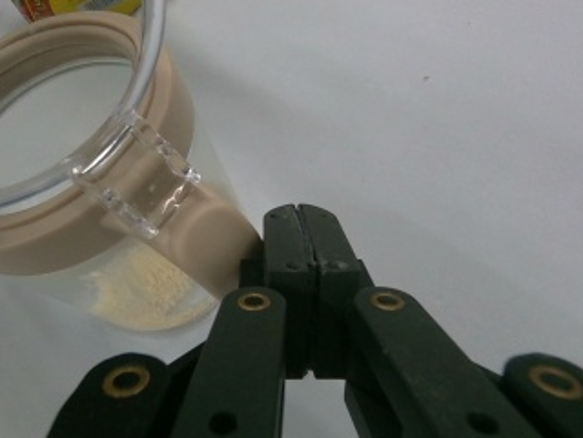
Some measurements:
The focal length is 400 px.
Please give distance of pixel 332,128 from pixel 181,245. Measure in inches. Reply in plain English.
A straight line from pixel 332,128 to pixel 181,245 would be 5.4 inches long.
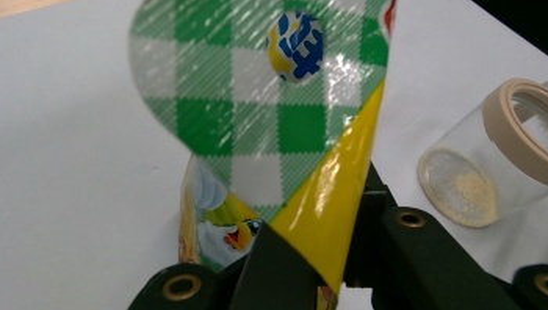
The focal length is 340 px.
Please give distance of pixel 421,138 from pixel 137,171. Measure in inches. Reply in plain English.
A straight line from pixel 421,138 to pixel 137,171 would be 9.5 inches long.
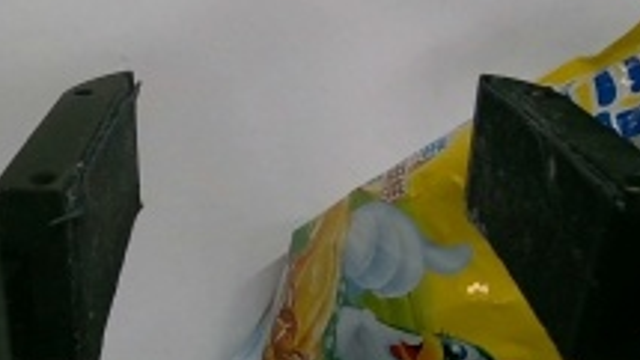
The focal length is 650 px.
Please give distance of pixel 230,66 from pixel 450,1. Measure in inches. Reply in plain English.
A straight line from pixel 230,66 to pixel 450,1 would be 6.4 inches long.
